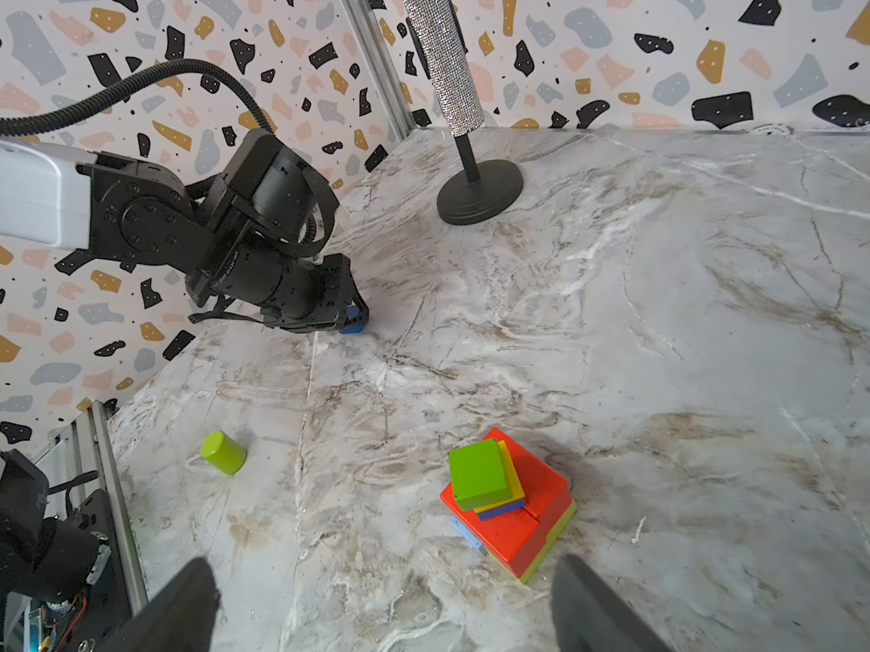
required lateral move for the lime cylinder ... left
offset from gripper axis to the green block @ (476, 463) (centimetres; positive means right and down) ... 5.4, 8.3
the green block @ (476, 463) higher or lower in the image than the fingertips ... higher
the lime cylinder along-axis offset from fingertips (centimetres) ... 27.9
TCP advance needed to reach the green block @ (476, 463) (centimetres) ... 12.3
